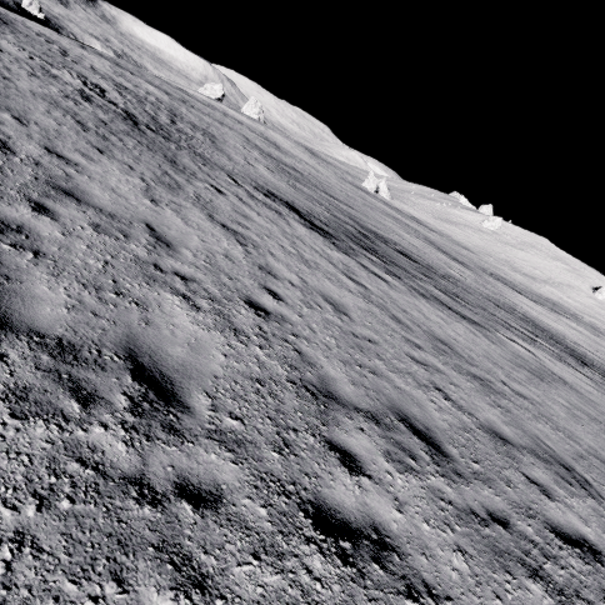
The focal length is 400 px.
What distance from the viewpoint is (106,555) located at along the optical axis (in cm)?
261

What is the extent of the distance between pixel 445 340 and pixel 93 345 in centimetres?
1000

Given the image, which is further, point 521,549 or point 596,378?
point 596,378

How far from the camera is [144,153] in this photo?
13.1m

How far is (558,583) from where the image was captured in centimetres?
466

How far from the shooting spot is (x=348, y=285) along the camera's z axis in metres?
11.7

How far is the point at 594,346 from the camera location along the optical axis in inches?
1385

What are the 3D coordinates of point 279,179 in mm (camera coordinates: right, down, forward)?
(-1492, -8014, 26137)

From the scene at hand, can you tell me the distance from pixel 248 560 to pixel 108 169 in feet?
30.8

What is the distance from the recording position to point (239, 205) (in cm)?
1350

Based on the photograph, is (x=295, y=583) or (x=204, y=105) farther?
(x=204, y=105)

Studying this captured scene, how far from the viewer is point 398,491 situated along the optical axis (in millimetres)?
4650

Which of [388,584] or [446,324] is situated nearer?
[388,584]

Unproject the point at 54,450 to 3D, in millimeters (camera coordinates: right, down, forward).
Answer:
(-1878, 1121, 3040)

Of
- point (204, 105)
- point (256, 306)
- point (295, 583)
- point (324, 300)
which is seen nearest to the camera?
point (295, 583)

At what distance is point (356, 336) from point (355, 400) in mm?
2515

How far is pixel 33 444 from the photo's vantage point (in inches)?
118

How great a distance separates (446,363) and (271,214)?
8460 millimetres

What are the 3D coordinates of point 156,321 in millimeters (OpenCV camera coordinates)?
(-1881, 249, 5194)

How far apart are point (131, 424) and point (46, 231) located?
3645 millimetres

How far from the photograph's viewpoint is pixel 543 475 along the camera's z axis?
706cm

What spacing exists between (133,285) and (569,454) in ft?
31.2

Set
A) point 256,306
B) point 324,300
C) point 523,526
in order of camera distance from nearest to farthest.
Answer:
point 523,526 → point 256,306 → point 324,300
